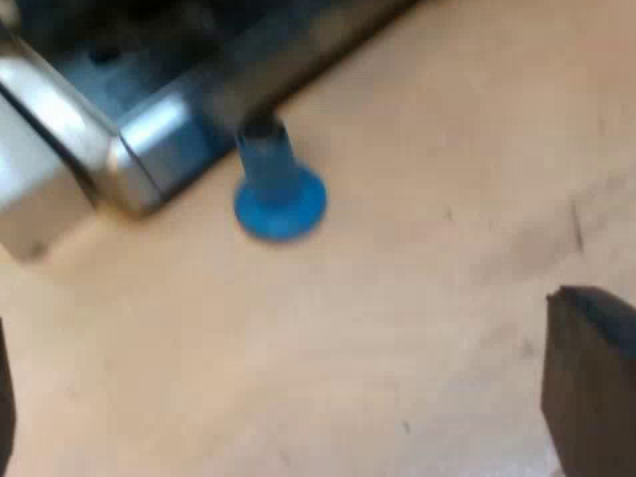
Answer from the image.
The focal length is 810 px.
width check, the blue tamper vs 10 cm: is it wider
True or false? false
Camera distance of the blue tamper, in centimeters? 40.8 cm
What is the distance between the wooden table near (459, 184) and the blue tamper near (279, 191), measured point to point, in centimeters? 10.0 cm
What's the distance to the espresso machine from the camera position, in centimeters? 45.9 cm
